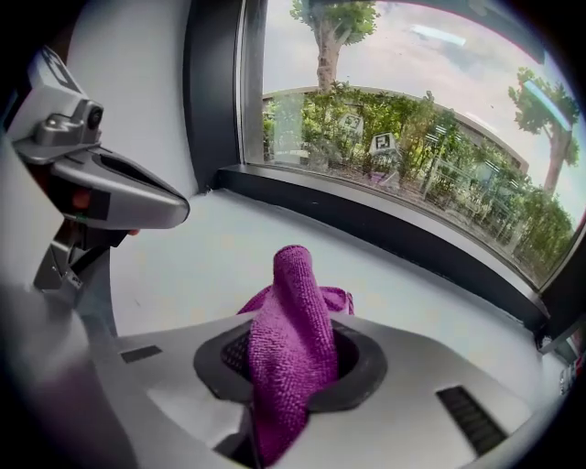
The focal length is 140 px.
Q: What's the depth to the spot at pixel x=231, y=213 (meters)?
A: 0.245
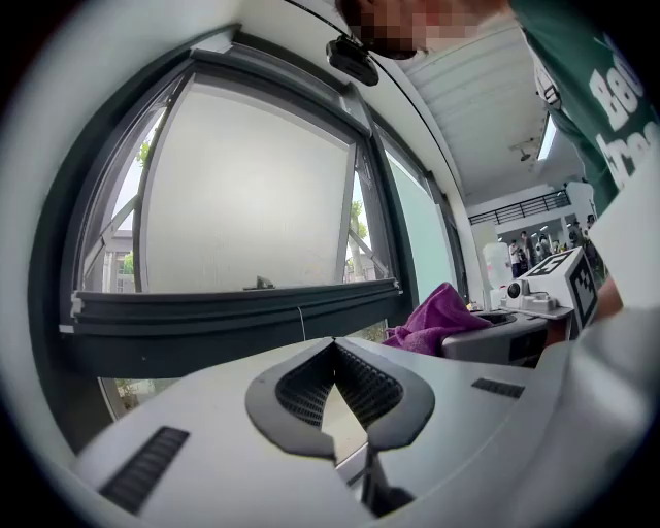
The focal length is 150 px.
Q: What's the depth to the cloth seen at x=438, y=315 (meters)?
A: 0.119
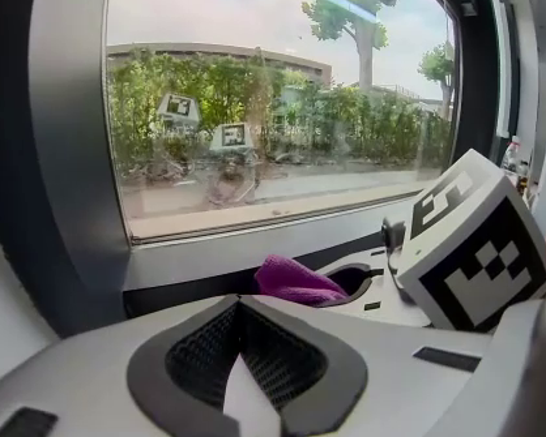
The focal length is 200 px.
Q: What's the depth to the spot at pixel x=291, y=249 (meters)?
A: 0.238
